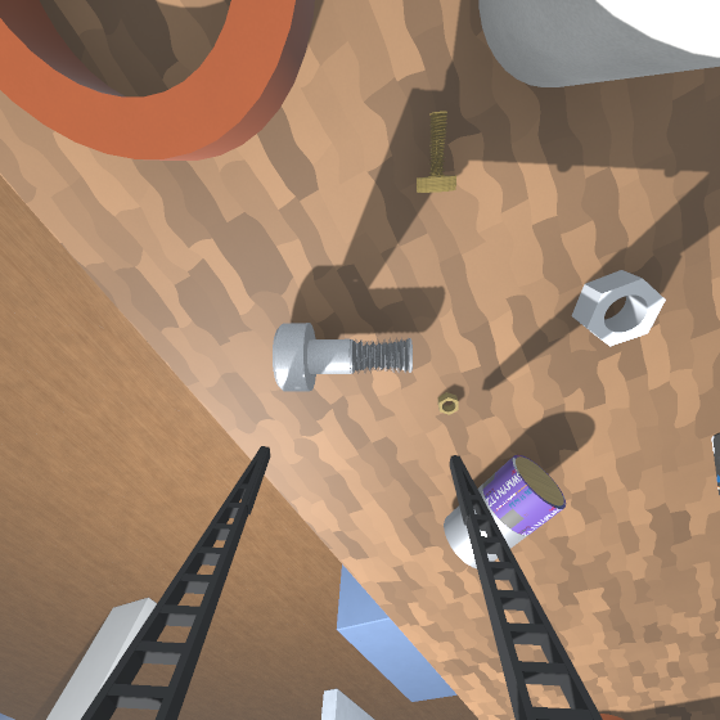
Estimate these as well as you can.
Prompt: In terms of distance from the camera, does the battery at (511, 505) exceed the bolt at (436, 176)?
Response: Yes.

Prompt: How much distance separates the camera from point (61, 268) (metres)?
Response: Seen from the camera, point (61, 268) lies at a depth of 1.044 metres.

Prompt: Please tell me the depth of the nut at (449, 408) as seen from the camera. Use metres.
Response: From the lens, the nut at (449, 408) is about 0.182 metres away.

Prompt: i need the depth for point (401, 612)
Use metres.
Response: The distance between the lens and point (401, 612) is 0.284 metres.

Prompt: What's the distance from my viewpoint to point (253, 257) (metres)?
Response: In camera coordinates, point (253, 257) has a depth of 0.151 metres.

